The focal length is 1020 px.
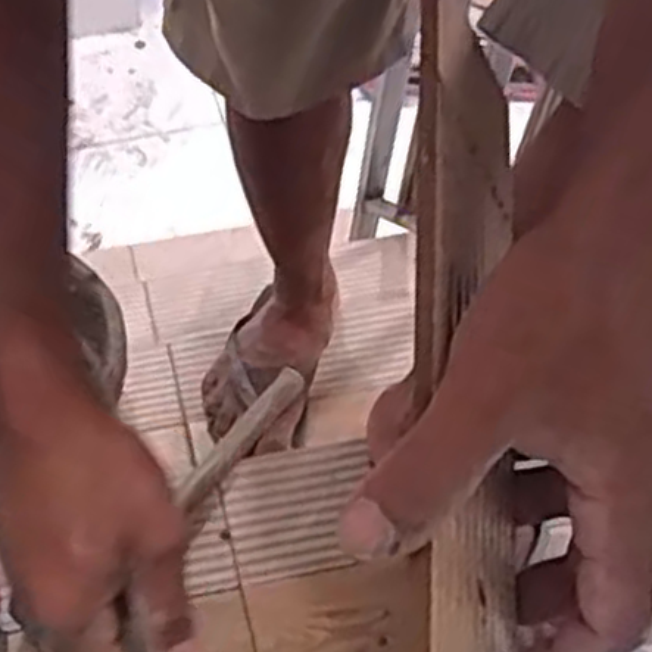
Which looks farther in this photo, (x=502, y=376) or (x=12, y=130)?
(x=12, y=130)

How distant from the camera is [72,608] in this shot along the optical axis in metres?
0.395

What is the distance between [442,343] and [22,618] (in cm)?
48.2

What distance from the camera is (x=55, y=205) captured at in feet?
1.367

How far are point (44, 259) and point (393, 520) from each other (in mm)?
198

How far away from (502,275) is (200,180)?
74.80 inches

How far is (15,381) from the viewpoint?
39.8 cm

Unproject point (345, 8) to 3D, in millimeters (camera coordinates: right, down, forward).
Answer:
(12, -222, 723)

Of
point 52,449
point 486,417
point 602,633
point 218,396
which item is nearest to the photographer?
point 486,417

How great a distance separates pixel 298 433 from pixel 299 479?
0.825 ft

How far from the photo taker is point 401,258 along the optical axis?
1494mm

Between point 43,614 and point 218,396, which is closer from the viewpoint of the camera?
point 43,614

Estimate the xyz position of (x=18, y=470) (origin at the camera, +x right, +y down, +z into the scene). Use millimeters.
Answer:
(-125, 59, 401)

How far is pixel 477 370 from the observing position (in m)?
0.300

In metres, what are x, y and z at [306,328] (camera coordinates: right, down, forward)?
(-0.021, 0.003, 1.032)

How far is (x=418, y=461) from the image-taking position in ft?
0.975

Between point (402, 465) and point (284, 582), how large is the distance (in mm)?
481

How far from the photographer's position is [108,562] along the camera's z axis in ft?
1.293

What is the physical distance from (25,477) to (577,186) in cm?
23.4

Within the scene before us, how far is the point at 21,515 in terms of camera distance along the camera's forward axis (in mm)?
401

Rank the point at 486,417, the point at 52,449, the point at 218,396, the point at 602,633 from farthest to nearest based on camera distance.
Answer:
the point at 218,396 → the point at 52,449 → the point at 602,633 → the point at 486,417

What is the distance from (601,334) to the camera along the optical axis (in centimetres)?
30.9

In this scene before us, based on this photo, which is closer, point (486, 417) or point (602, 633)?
point (486, 417)
